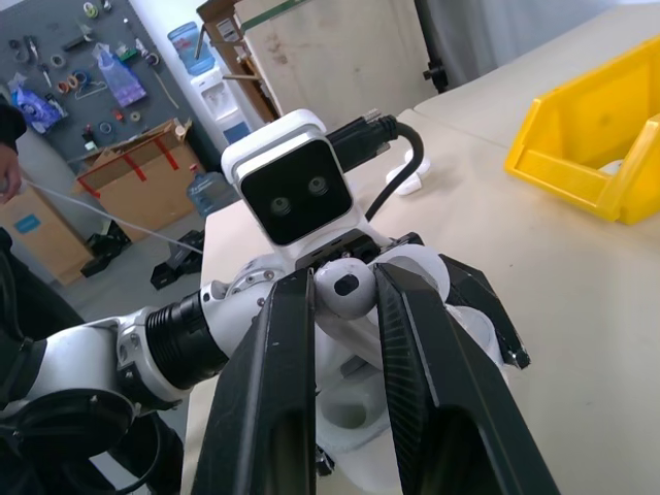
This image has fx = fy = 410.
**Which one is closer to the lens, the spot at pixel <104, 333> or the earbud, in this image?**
earbud

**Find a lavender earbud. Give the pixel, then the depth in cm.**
lavender earbud not found

